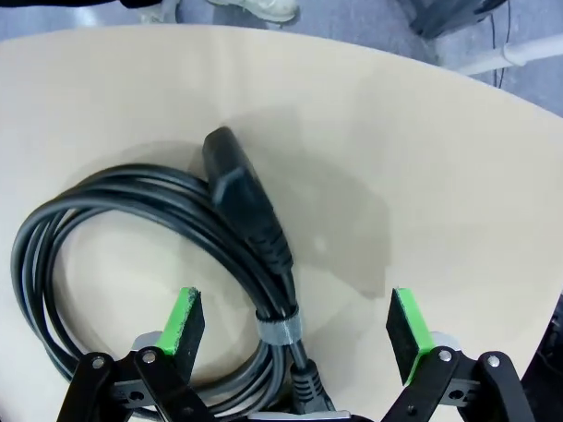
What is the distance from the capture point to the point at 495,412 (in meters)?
0.068

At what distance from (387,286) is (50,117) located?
0.618ft

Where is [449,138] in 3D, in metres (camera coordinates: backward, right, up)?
(-0.137, 0.076, 0.033)

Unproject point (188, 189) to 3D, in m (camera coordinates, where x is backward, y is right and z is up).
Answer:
(-0.132, -0.038, 0.009)

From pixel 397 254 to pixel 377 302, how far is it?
26 millimetres

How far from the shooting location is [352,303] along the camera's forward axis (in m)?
0.156

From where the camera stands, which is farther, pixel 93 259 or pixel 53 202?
pixel 93 259

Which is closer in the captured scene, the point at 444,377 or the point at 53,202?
the point at 444,377

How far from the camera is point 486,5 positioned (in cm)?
73.2

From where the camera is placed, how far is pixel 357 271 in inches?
5.98

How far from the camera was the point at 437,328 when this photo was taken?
0.525 feet

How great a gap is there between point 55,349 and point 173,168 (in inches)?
5.18

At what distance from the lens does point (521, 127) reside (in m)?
0.135

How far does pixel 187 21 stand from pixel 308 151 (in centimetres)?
96.2

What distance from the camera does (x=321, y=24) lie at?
0.891m

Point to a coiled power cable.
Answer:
(126,225)

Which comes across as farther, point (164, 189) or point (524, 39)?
point (524, 39)

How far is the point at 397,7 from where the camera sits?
0.877 meters
